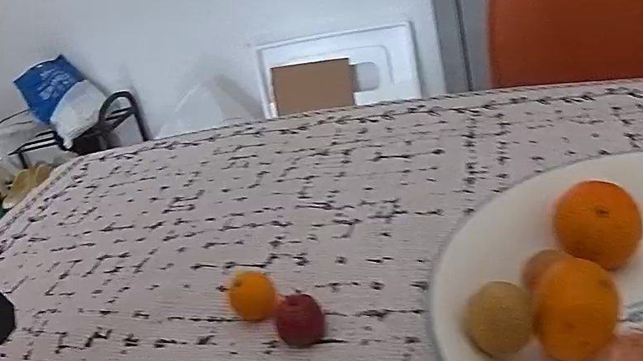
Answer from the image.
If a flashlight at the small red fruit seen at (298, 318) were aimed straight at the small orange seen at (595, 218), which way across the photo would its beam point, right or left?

right

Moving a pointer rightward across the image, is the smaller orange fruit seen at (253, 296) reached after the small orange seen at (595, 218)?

no

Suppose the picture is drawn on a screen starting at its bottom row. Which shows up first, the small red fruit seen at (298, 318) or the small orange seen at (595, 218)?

the small red fruit

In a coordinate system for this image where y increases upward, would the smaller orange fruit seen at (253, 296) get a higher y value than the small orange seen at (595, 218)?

no

